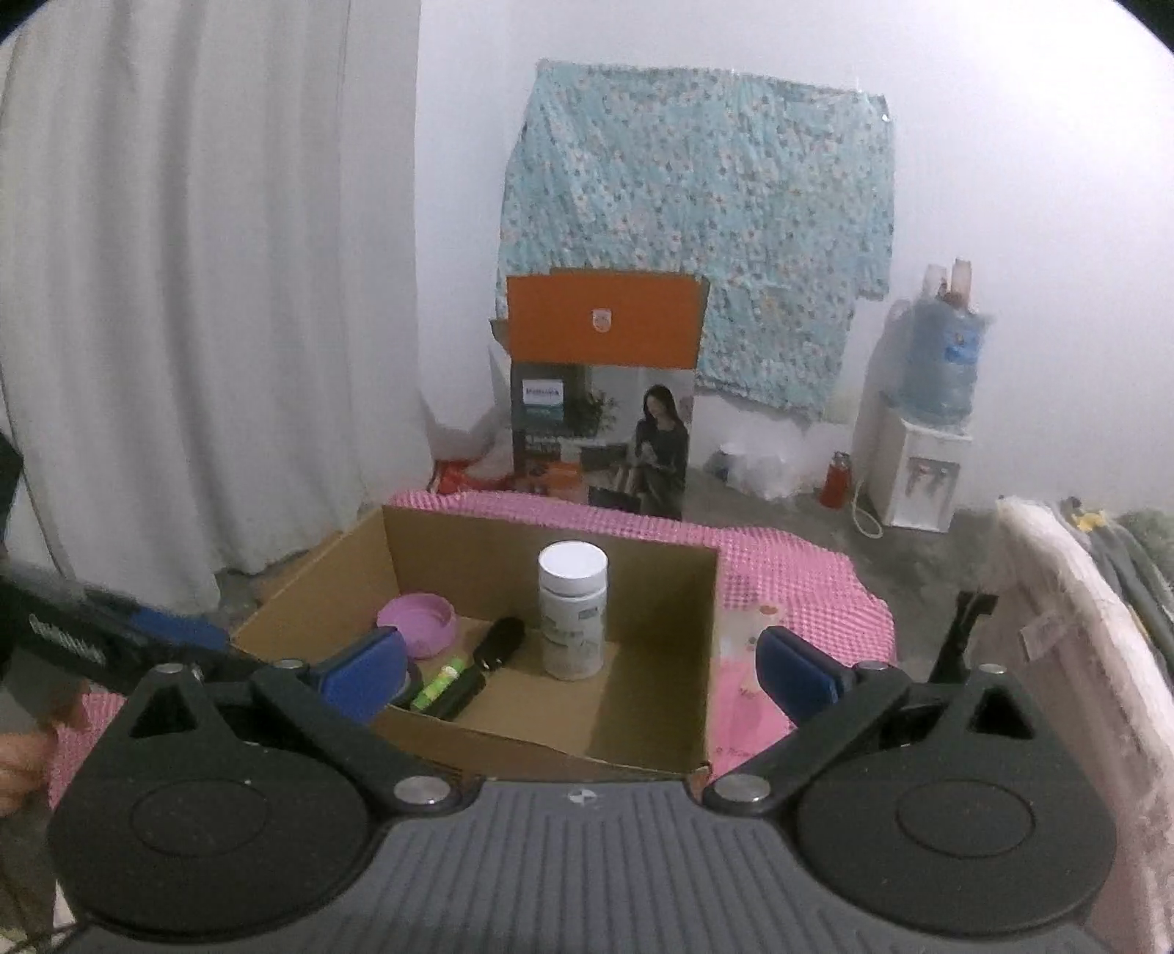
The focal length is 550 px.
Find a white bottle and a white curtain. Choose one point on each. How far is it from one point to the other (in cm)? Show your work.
White bottle: at (573, 617), depth ≈ 38.7 cm
White curtain: at (206, 294), depth ≈ 94.3 cm
Offset in the image plane ≈ 99.9 cm
Depth offset = 94.3 − 38.7 = 55.6 cm
Total distance = √(offset in the image plane² + depth offset²) = √(99.9² + 55.6²) = 114.3 cm
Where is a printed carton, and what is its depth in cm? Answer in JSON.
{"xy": [602, 397], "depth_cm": 121.1}
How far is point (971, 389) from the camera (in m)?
1.327
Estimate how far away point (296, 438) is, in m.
1.290
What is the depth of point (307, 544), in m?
1.374
